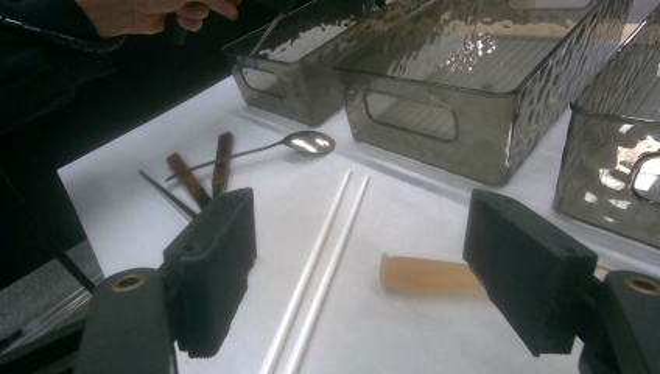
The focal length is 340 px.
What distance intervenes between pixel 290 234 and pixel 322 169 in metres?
0.078

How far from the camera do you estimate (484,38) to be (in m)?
0.426

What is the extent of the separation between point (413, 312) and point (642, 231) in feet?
0.428

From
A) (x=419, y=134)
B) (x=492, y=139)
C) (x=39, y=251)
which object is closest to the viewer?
(x=492, y=139)

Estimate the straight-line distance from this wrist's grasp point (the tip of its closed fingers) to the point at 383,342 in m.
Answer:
0.109

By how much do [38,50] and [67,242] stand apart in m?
1.234

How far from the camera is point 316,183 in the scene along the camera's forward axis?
0.989 ft

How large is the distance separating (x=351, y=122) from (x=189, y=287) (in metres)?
0.272

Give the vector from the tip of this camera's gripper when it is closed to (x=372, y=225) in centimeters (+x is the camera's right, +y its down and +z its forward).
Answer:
(2.3, 2.1, 13.7)

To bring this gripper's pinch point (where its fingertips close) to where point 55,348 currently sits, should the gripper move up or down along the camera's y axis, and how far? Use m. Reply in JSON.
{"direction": "down", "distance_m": 0.022}

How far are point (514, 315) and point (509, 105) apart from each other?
0.517 ft

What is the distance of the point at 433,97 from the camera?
0.230 m

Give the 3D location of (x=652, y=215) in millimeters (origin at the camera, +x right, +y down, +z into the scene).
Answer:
(166, 14, 173)

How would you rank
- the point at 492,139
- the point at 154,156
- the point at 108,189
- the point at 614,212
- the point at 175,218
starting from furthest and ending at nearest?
1. the point at 154,156
2. the point at 108,189
3. the point at 175,218
4. the point at 492,139
5. the point at 614,212

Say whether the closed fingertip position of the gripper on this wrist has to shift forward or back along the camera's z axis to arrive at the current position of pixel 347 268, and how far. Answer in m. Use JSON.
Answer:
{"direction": "forward", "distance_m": 0.114}

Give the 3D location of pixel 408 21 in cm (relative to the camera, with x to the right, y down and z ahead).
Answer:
(8.0, -16.9, 34.1)

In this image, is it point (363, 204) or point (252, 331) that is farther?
point (363, 204)

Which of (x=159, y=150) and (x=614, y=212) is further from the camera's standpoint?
(x=159, y=150)

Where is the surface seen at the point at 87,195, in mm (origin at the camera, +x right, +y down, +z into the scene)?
(-279, 9, 387)

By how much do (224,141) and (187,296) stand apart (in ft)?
1.129

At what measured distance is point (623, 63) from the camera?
0.699 ft

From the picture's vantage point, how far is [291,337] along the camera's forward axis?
201 mm

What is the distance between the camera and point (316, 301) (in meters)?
0.214

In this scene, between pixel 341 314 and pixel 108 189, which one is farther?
pixel 108 189

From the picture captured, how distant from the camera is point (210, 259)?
0.067 m

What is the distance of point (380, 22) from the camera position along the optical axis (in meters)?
0.382

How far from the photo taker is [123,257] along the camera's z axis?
29.3cm
